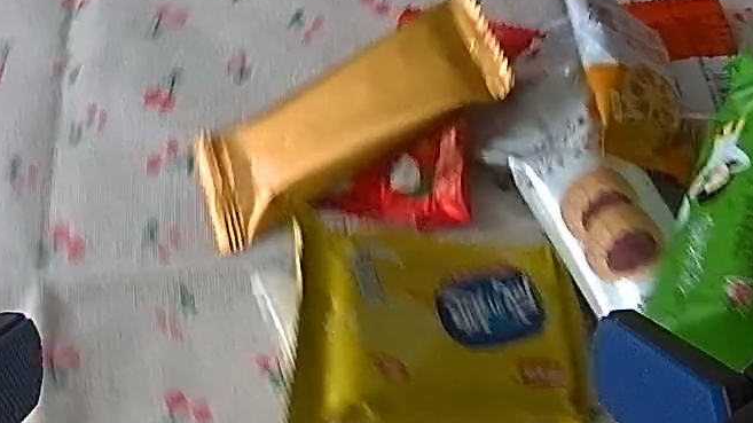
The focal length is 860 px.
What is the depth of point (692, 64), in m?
0.28
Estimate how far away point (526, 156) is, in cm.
24.4
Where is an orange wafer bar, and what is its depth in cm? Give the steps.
Position in the image: (353, 133)
Opposite edges: (204, 201), (495, 34)
Span in the image = √((495 - 204)² + (201 - 34)²) = 336 px
Actual span ≈ 10.6 cm
Depth = focal length · actual span / span in the image = 860 · 10.6 / 336 = 27.1 cm
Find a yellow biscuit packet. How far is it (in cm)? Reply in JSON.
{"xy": [433, 334], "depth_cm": 20.6}
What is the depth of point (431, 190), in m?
0.26
